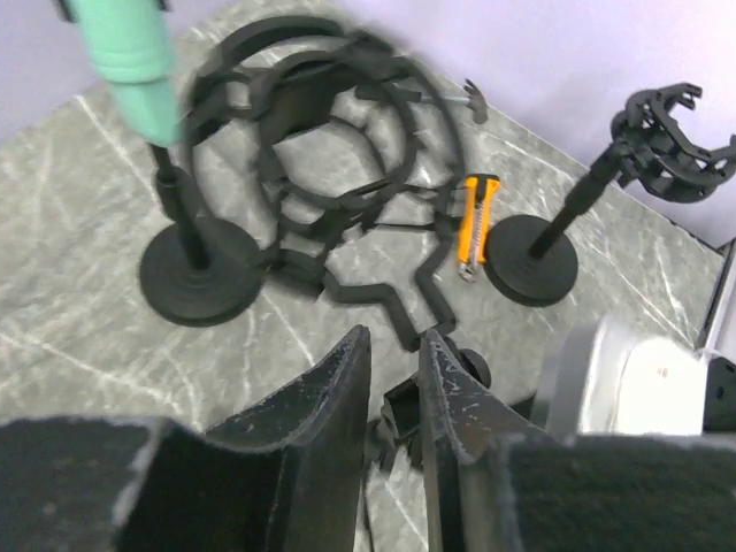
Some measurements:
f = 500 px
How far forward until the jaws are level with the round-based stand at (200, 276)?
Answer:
About 200 mm.
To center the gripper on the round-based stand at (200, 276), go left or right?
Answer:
From what I can see, left.
